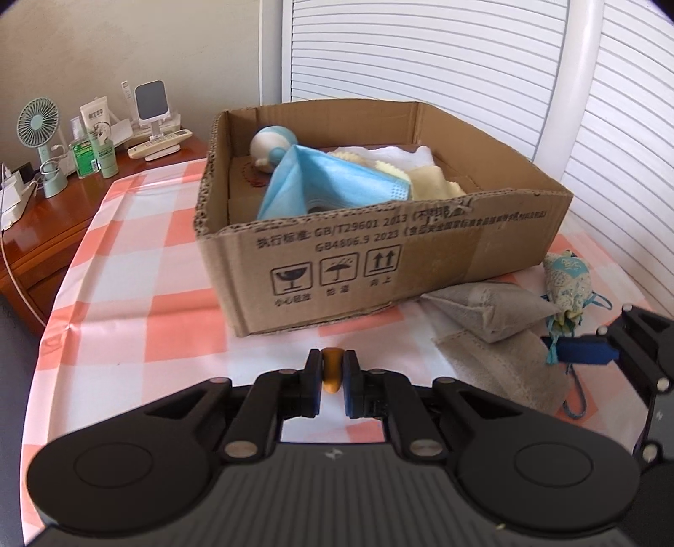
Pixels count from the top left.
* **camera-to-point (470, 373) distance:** 0.157m
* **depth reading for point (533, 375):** 0.143m
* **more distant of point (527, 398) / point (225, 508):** Point (527, 398)
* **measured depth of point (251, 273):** 0.140m
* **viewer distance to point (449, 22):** 0.366m
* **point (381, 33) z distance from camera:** 0.478m
